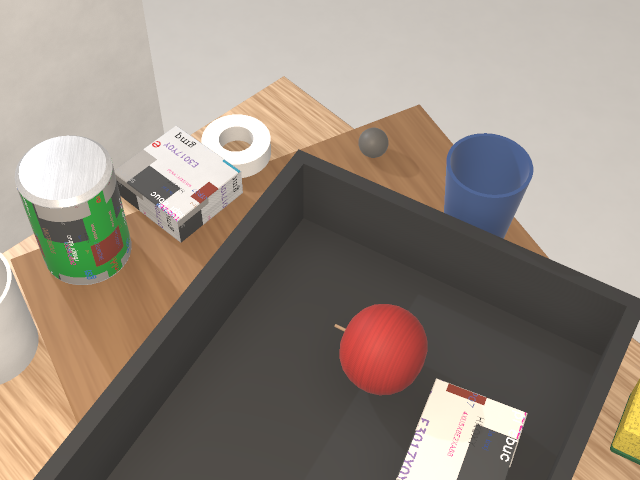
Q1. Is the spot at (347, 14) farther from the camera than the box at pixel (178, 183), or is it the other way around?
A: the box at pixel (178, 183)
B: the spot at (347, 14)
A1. B

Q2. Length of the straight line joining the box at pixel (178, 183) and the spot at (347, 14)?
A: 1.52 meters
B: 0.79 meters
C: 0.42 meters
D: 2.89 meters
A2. A

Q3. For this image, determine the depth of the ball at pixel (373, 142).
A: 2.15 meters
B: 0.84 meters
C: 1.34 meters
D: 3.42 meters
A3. B

